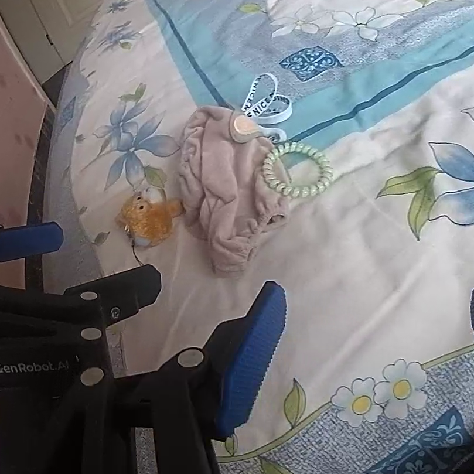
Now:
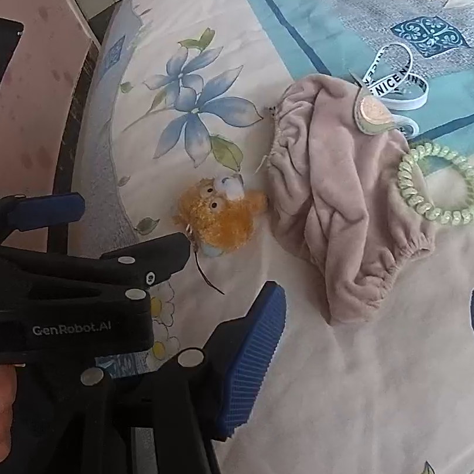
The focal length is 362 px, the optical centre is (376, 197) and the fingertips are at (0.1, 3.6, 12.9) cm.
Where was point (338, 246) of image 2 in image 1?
[214, 217]
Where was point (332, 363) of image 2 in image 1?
[221, 306]
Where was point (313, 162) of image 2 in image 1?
[203, 167]
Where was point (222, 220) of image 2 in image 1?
[147, 217]
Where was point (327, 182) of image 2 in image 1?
[211, 178]
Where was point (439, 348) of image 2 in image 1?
[292, 285]
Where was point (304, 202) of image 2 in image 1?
[200, 197]
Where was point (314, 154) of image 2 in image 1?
[204, 161]
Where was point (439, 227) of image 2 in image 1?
[295, 200]
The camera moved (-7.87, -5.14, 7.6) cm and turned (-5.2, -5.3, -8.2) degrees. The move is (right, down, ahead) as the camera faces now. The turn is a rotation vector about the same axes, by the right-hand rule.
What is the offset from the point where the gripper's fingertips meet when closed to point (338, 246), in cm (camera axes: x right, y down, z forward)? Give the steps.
Match in image 1: (214, 217)
Lens distortion: too large to triangulate
Depth: about 19.8 cm
Right of the camera = (x - centre x) * depth / focal length = (338 - 376) * 19.8 / 362 = -2.1 cm
Down from the camera = (y - centre y) * depth / focal length = (246 - 197) * 19.8 / 362 = 2.7 cm
From the fingertips = (right, down, depth) - fingertips = (-2.1, 2.7, 19.8) - (0.1, 3.6, 12.9) = (-2.2, -0.9, 6.9) cm
If I closed now, would that point be between the fingertips? no
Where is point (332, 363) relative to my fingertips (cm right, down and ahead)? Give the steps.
Match in image 1: (221, 306)
Lens distortion: large, but it has little effect on this depth
With the camera's turn undone = (221, 306) rotated by (5.2, 5.3, 8.2) degrees = (251, 249)
Disparity in y = 249 - 363 = -114 px
Pixels from centre = 249 - 197 = 52 px
Depth = (focal length * move down - pixels from centre * move ahead) / disparity = (362 * (-5.14) - 52 * 7.6) / (-114) = (-1860.68 - 395.2) / (-114) = -2255.88 / (-114) = 19.8 cm
Right of the camera: about -2.6 cm
Down from the camera: about 9.9 cm
From the fingertips = (right, down, depth) - fingertips = (-2.6, 9.9, 19.8) - (0.1, 3.6, 12.9) = (-2.7, 6.3, 6.9) cm
If I closed now, would that point be between the fingertips? no
